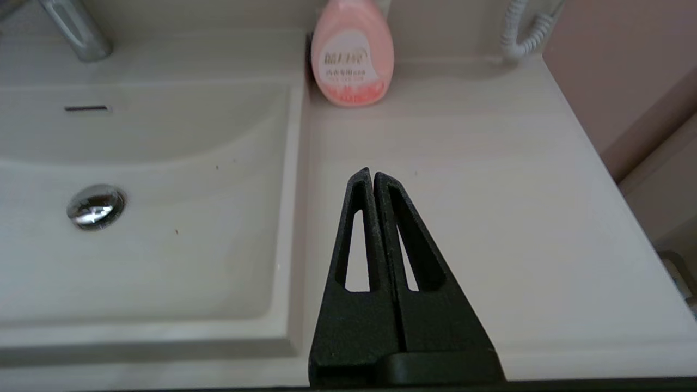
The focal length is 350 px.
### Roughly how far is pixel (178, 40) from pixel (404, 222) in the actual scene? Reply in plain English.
The distance separating pixel (178, 40) and pixel (404, 222) is roughly 531mm.

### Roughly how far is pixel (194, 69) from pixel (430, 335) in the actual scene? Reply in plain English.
The distance separating pixel (194, 69) and pixel (430, 335) is roughly 495mm.

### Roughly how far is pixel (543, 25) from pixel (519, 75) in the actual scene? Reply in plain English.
The distance separating pixel (543, 25) and pixel (519, 75) is roughly 70mm.

